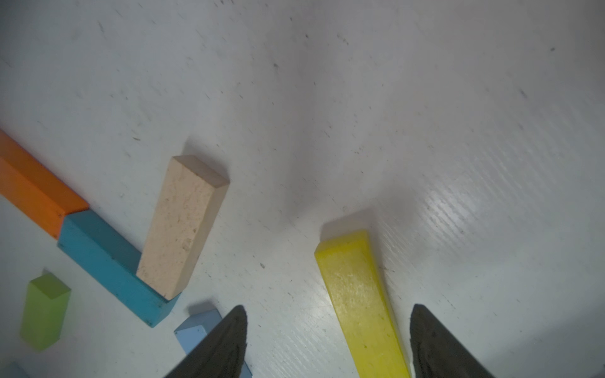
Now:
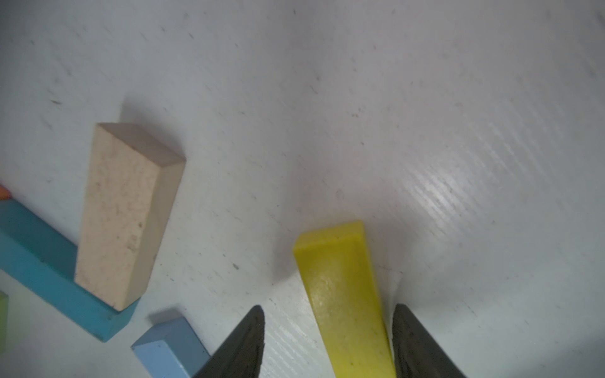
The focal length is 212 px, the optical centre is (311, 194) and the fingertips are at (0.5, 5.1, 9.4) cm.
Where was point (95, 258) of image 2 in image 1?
[155, 256]
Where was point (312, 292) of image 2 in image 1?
[330, 287]
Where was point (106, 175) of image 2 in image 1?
[174, 193]
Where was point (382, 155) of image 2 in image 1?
[377, 181]
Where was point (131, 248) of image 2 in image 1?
[185, 248]
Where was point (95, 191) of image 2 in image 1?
[164, 205]
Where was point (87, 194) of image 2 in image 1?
[157, 207]
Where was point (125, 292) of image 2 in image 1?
[175, 284]
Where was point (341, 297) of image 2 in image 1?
[354, 289]
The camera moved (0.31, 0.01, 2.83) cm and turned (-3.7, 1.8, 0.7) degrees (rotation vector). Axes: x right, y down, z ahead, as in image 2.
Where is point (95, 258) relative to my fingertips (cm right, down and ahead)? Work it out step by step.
Same point in image 1: (155, 256)
Lens distortion: small
With the camera's turn undone = (155, 256) rotated by (3.7, -1.8, -0.7) degrees = (148, 245)
Disparity in x = 148 - 95 = 53 px
Pixels from centre = 148 - 311 = -163 px
Depth = (focal length * move right - pixels from centre * move ahead) / disparity = (212 * 0.31 - (-163) * 2.83) / 53 = (65.72 - (-461.29)) / 53 = 527.01 / 53 = 9.9 cm
Right of the camera ~ -10.2 cm
Down from the camera ~ 2.8 cm
From the fingertips = (right, down, depth) - fingertips = (-10.2, 2.8, 9.9) - (0.5, 5.1, 9.4) = (-10.7, -2.3, 0.5) cm
Would the fingertips close on that exact spot? no
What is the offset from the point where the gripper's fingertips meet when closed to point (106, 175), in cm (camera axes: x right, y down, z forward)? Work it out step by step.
Same point in image 1: (174, 193)
Lens distortion: small
With the camera's turn undone = (174, 193) rotated by (3.7, -1.8, -0.7) degrees = (164, 181)
Disparity in x = 164 - 106 = 58 px
Pixels from centre = 164 - 311 = -147 px
Depth = (focal length * move right - pixels from centre * move ahead) / disparity = (212 * 0.31 - (-147) * 2.83) / 58 = (65.72 - (-416.01)) / 58 = 481.73 / 58 = 8.3 cm
Right of the camera = (x - centre x) * depth / focal length = (106 - 311) * 8.3 / 212 = -8.0 cm
Down from the camera = (y - centre y) * depth / focal length = (175 - 194) * 8.3 / 212 = -0.7 cm
From the fingertips = (right, down, depth) - fingertips = (-8.0, -0.7, 8.3) - (0.5, 5.1, 9.4) = (-8.5, -5.8, -1.1) cm
Would the fingertips close on that exact spot? no
